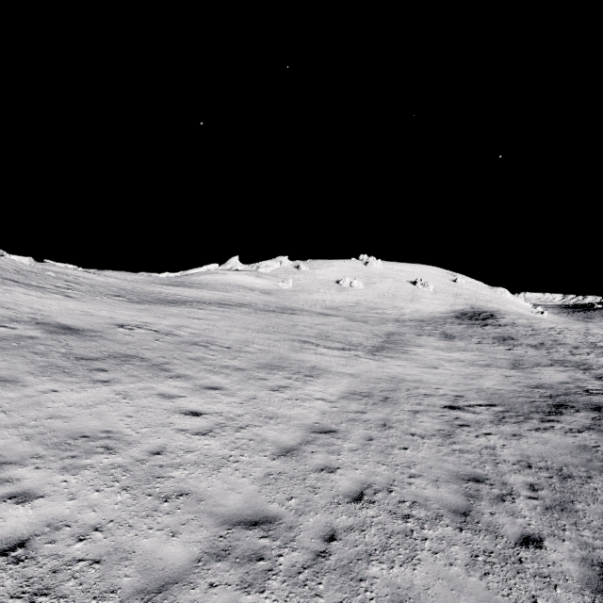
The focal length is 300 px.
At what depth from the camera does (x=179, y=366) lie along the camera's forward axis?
1212 centimetres

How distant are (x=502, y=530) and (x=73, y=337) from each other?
51.4ft

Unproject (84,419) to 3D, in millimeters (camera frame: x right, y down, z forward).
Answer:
(-5422, 2952, 7527)

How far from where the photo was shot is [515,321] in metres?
54.1

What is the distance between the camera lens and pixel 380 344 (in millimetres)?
26031

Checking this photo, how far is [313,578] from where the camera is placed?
4508 millimetres

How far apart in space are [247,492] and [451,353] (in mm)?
24014

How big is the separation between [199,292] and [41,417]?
119ft

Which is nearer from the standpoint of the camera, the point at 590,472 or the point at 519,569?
the point at 519,569

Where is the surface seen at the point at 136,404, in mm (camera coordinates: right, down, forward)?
(-4773, 2978, 8703)

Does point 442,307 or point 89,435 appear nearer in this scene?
point 89,435

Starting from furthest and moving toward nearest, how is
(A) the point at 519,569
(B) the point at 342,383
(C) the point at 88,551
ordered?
(B) the point at 342,383 > (A) the point at 519,569 > (C) the point at 88,551

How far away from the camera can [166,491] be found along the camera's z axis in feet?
19.0

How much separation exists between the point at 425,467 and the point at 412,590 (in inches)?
150

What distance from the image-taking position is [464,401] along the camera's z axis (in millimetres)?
13883

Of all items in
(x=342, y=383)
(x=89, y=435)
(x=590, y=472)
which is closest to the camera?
(x=89, y=435)

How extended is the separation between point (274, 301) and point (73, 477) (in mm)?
47085

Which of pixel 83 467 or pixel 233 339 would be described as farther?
pixel 233 339

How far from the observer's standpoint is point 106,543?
15.0 feet

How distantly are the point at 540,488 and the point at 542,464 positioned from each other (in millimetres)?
1551

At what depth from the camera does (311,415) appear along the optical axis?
1029 centimetres

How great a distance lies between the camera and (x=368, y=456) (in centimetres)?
817

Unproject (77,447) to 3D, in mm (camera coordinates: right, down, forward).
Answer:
(-4845, 3151, 6527)
